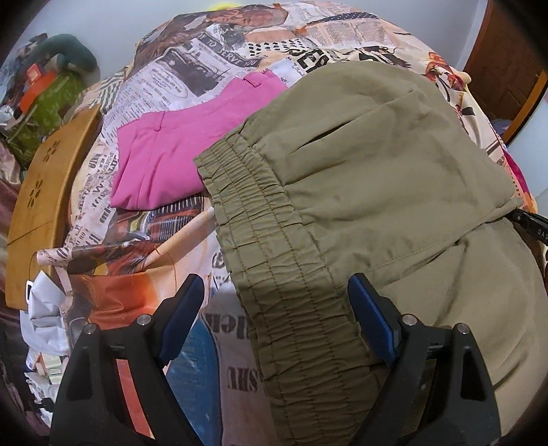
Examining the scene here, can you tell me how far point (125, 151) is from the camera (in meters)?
0.223

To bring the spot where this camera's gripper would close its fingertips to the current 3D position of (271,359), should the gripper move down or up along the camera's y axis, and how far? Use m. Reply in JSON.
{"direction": "down", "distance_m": 0.033}

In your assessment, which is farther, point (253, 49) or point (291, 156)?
point (253, 49)

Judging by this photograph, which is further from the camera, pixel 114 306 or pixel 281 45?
pixel 281 45

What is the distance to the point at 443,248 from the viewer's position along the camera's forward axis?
0.314 ft

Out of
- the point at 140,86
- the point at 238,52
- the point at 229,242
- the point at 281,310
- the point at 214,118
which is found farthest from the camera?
the point at 238,52

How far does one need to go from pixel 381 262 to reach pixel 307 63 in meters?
0.290

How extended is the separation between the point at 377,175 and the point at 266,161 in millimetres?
78

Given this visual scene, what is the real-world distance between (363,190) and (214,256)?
122mm

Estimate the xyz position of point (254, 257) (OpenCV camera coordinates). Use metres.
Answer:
(-0.011, 0.019, 0.111)

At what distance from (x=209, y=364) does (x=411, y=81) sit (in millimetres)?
313

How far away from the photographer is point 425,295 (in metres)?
0.088

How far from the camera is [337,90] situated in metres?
0.154

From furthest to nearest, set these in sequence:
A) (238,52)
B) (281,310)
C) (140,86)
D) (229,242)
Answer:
(238,52) > (140,86) > (229,242) > (281,310)

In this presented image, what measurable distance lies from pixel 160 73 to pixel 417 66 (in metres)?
0.515

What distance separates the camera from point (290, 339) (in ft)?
0.295

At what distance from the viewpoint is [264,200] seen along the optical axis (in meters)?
0.131

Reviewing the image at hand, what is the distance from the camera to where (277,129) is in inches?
6.18

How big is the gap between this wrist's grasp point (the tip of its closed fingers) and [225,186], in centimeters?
7.1

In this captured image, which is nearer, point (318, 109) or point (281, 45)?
point (318, 109)

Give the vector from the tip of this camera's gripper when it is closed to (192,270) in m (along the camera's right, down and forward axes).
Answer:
(-0.073, 0.010, 0.044)

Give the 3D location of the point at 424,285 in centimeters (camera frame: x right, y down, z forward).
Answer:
(8.2, 3.5, 9.1)

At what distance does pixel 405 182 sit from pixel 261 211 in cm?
9.8

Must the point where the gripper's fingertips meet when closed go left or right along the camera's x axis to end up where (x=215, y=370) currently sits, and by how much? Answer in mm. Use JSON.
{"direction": "left", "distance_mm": 36}

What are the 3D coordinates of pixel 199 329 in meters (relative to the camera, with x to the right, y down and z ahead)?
(-0.049, 0.071, 0.118)

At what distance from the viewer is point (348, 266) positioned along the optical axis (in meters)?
0.102

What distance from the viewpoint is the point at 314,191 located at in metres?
0.129
